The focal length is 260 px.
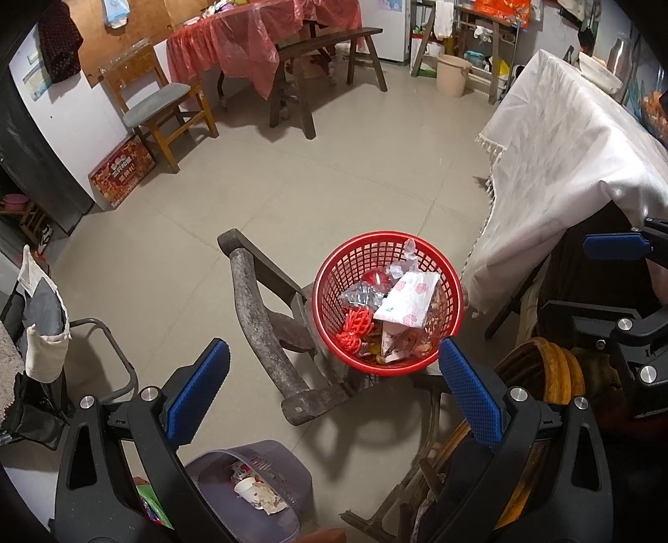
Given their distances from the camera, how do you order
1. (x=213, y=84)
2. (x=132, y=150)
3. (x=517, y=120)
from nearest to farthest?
(x=517, y=120), (x=132, y=150), (x=213, y=84)

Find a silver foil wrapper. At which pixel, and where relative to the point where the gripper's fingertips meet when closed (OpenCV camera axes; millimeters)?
[363,297], offset (45, 13, 270)

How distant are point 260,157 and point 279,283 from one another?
3.257 feet

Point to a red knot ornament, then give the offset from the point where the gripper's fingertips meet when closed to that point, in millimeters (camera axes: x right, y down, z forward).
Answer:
(355,330), offset (28, 53, 217)

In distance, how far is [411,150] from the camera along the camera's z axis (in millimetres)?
1138

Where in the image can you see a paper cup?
[246,489]

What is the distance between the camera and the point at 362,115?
1313 millimetres

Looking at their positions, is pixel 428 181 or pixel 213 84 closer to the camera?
pixel 428 181

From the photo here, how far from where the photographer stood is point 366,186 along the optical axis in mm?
1024

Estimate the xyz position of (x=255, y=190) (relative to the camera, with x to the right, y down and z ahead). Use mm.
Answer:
(-350, -336, 1057)

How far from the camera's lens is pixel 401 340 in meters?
0.368

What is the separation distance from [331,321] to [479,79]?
2.216 metres

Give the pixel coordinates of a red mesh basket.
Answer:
[359, 259]

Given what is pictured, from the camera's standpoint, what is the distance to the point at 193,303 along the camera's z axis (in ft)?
2.657

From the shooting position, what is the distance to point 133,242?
98.5 centimetres

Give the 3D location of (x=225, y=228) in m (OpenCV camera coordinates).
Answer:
(-0.443, -0.155, 0.965)

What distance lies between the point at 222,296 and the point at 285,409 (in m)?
0.705

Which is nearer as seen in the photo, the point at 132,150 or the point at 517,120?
the point at 517,120

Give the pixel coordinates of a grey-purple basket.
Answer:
[272, 460]

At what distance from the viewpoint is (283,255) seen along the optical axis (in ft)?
2.908

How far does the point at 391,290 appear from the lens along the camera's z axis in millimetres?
373

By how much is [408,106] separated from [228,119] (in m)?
1.192
